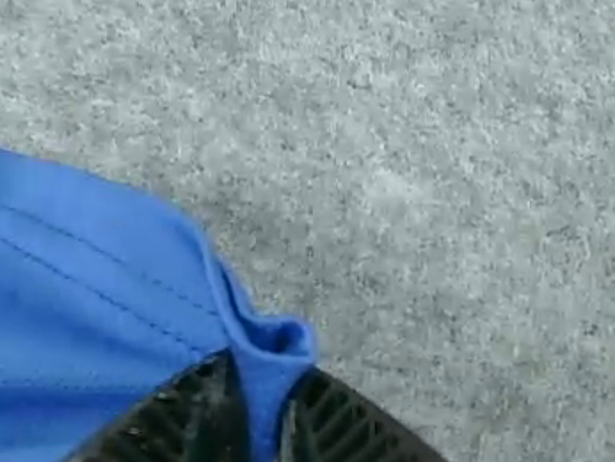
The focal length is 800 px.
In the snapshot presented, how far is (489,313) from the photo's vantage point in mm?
181

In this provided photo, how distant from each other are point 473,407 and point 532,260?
37mm

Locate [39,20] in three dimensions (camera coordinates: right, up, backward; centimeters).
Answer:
(-5.7, 4.5, -17.6)

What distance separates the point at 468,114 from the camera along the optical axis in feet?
0.628

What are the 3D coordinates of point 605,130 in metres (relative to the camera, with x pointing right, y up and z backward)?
(0.072, 0.024, -0.197)

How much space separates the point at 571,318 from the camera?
7.27 inches

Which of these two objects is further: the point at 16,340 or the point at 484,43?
the point at 484,43

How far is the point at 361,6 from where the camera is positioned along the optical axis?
19.3 centimetres

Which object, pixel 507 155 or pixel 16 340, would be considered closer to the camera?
pixel 16 340

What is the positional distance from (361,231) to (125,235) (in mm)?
53

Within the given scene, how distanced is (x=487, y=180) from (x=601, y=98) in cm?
3.8

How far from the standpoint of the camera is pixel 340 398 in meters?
0.122

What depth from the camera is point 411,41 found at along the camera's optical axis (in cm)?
19.3

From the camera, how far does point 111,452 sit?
0.106m

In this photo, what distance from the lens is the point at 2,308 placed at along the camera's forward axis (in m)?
0.151

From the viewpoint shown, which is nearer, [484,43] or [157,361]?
[157,361]

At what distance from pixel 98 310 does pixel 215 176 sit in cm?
4.1

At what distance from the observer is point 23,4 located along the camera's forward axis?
0.177 m

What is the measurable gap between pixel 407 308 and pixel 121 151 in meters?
0.071

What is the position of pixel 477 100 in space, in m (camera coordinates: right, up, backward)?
(0.040, 0.031, -0.193)

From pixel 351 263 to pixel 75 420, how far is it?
0.066m
